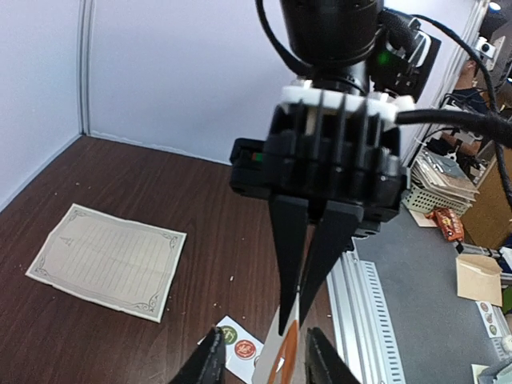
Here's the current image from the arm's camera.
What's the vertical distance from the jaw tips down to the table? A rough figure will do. The drop is 0.29 m.
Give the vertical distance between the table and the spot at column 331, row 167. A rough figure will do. It's 0.33 m up.
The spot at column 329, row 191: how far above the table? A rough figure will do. It's 0.32 m up.
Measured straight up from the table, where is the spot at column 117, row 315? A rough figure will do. It's 0.00 m up.
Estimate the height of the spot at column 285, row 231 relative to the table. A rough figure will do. Its height is 0.30 m.
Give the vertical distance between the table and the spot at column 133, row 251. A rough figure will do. It's 0.00 m up.
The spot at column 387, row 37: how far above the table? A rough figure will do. Its height is 0.41 m.
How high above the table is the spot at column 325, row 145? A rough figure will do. Its height is 0.34 m.
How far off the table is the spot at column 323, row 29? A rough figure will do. Its height is 0.39 m.
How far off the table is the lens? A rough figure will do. The camera is at 0.38 m.
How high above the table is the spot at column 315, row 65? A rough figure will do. Its height is 0.37 m.
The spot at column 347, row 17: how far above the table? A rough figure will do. It's 0.40 m up.
